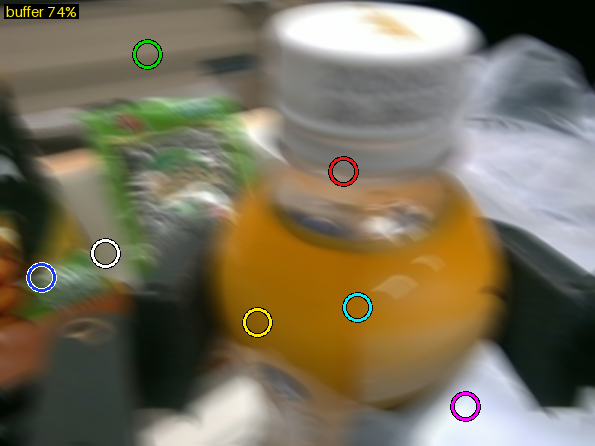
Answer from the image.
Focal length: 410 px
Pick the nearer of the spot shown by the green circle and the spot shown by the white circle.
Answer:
the spot shown by the white circle
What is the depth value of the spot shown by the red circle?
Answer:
about 5.3 cm
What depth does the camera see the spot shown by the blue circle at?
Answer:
about 22.5 cm
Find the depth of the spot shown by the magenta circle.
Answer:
about 23.2 cm
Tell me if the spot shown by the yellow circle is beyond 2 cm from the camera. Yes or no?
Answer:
yes
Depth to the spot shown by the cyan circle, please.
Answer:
about 5.4 cm
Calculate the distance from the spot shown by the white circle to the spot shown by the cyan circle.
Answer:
about 30.9 cm
